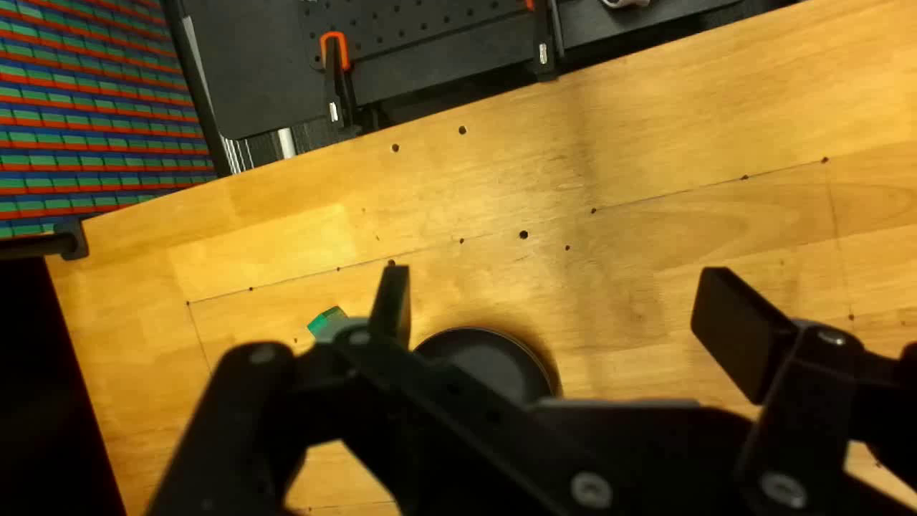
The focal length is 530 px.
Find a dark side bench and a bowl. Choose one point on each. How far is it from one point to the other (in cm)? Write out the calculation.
Dark side bench: at (430, 72), depth: about 59.5 cm
Bowl: at (534, 362), depth: about 56.3 cm
Offset in the image plane: about 34.2 cm
Depth offset = 59.5 - 56.3 = 3.2 cm
Total distance = sqrt(offset in the image plane^2 + depth offset^2) = sqrt(34.2^2 + 3.2^2) = 34.3 cm
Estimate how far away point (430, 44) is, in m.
0.59
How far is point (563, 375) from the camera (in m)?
0.59
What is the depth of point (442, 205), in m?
0.60
